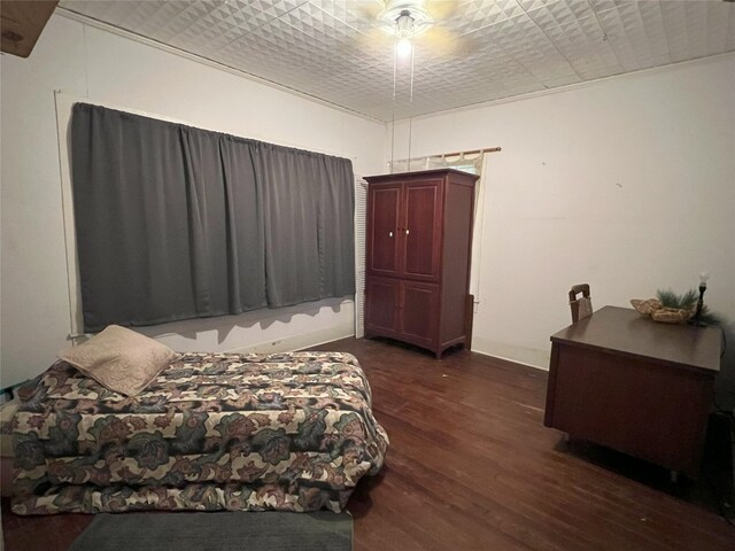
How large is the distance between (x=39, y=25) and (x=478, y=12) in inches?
84.7

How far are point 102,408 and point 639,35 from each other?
12.6ft

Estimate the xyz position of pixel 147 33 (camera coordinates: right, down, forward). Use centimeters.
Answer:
(-155, -170, 251)

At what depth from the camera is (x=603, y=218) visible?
3.10 metres

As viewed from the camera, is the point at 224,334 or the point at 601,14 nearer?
the point at 601,14

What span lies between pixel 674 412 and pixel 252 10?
129 inches

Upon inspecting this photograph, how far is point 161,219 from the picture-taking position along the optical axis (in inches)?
107

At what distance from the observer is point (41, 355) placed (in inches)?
93.6

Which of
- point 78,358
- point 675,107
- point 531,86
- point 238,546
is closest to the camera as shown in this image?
point 238,546

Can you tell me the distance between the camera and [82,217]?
7.88 feet

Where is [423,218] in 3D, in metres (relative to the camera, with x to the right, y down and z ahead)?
(0.57, -0.58, 3.63)

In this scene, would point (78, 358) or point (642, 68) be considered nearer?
point (78, 358)

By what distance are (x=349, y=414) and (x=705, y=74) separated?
347 cm

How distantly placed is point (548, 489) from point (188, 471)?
6.08 feet

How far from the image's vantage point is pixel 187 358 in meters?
2.33

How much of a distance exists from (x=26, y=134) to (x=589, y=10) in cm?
351

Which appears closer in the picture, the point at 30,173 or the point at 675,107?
the point at 30,173

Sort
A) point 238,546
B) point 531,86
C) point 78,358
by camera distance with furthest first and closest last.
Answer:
point 531,86, point 78,358, point 238,546

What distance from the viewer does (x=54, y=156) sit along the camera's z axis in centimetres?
230

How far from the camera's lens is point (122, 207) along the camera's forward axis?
2.53 meters

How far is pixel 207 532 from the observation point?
1.58 metres

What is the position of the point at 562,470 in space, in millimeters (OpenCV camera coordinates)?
(1123, 1123, 2055)

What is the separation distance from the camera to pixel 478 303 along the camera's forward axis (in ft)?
12.9
